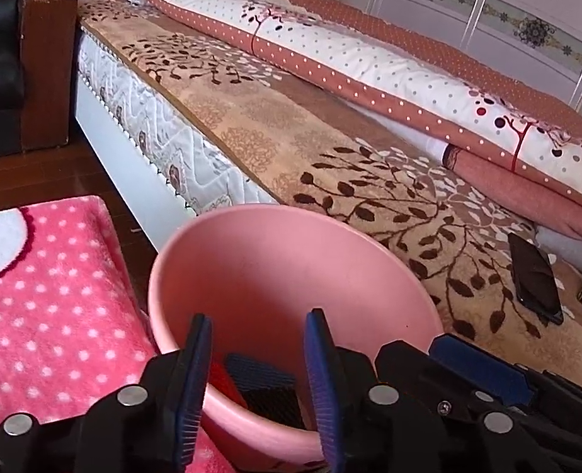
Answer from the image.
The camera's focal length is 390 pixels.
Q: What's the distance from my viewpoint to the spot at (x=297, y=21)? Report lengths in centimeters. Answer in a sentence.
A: The camera sees the spot at (x=297, y=21) at a depth of 75.9 centimeters.
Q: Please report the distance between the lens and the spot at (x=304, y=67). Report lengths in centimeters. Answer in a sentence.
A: The camera sees the spot at (x=304, y=67) at a depth of 71.7 centimeters.
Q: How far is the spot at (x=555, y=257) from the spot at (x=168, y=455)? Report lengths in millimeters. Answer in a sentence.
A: The real-world distance between the spot at (x=555, y=257) and the spot at (x=168, y=455) is approximately 577 millimeters.
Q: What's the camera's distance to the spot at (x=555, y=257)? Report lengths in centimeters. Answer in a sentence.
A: The depth of the spot at (x=555, y=257) is 47.0 centimeters.
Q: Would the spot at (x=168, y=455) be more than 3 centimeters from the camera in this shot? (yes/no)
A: Yes
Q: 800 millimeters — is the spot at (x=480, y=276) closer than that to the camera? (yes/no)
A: Yes
